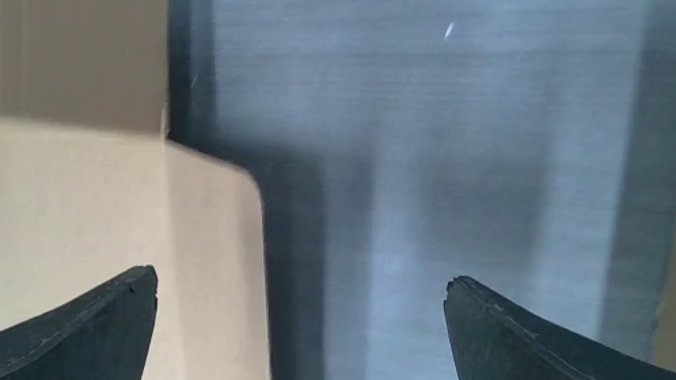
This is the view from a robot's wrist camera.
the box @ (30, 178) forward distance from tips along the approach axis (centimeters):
11.7
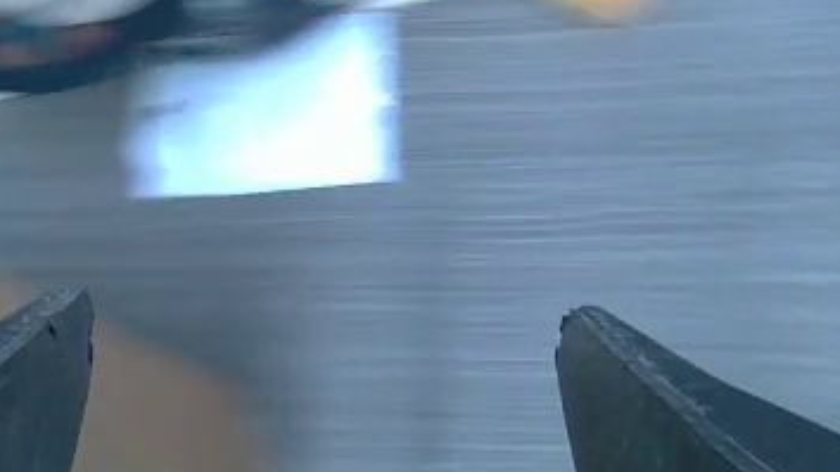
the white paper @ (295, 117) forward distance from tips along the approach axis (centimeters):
25.3
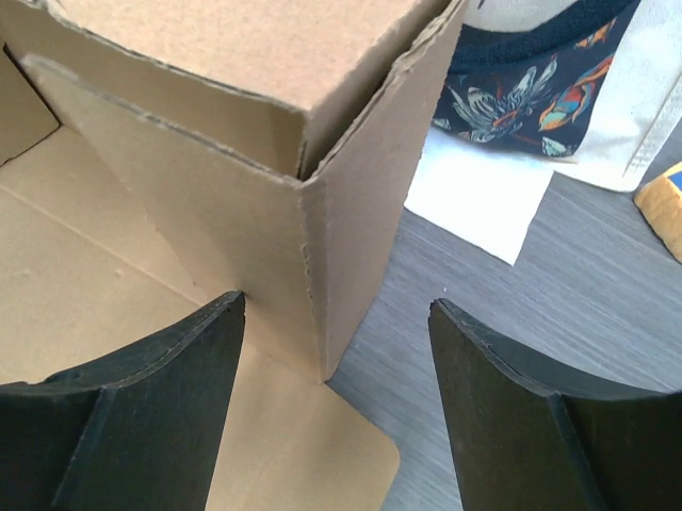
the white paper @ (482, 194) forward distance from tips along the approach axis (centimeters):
14.9
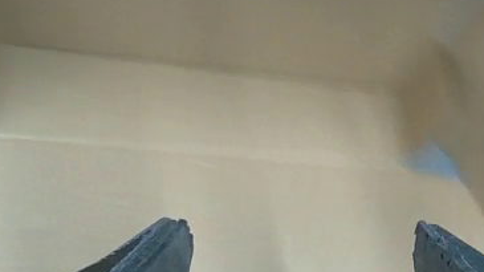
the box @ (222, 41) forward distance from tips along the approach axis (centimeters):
18.3
